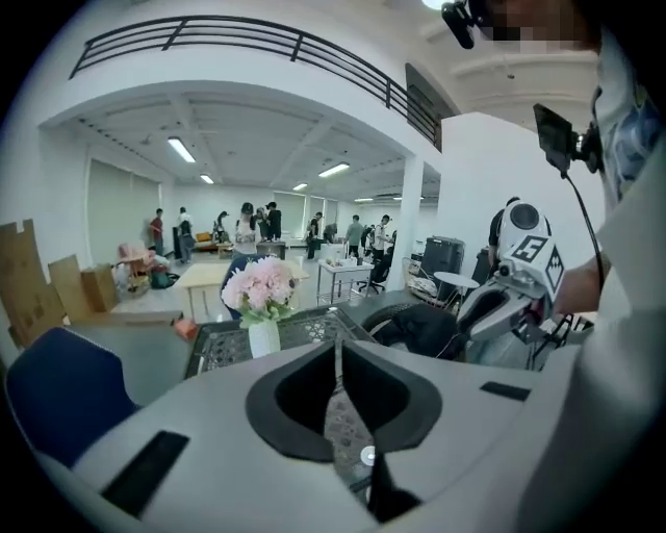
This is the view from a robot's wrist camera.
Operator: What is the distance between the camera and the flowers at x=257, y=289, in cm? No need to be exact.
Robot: 26 centimetres.
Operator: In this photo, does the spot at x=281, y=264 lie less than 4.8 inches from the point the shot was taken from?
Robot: No.
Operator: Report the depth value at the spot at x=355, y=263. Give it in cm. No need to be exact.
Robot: 221 centimetres.
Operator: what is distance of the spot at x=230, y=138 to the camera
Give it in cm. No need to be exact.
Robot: 213 centimetres.
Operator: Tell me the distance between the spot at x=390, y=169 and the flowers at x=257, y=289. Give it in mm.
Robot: 3861 millimetres.
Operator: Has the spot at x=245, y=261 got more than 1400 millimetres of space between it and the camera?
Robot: No.
